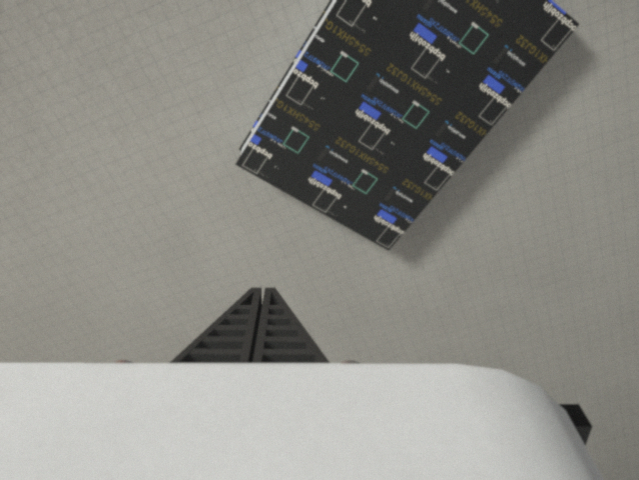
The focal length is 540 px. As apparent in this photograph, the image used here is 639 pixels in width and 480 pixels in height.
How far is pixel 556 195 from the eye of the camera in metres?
0.378

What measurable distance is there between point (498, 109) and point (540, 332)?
21.2cm

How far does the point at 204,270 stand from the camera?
39.9cm

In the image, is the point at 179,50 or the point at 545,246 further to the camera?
the point at 545,246

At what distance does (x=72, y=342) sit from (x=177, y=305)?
9.4 centimetres

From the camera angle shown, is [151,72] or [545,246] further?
[545,246]

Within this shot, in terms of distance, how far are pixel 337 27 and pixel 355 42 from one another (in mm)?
13

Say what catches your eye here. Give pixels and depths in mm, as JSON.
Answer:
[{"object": "book", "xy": [395, 102], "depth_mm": 313}]

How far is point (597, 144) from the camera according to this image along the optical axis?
0.359m

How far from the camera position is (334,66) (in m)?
0.301

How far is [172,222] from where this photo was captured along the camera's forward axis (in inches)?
14.86

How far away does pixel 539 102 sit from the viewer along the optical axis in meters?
0.343

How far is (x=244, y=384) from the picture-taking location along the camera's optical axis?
7.1 cm

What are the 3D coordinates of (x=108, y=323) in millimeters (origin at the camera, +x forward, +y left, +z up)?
(422, 165, -65)

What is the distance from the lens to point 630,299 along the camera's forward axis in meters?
0.429

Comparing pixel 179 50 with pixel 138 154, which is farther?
pixel 138 154

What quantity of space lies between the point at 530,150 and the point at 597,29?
0.080 metres

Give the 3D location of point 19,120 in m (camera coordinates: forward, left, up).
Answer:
(0.336, 0.186, 0.074)
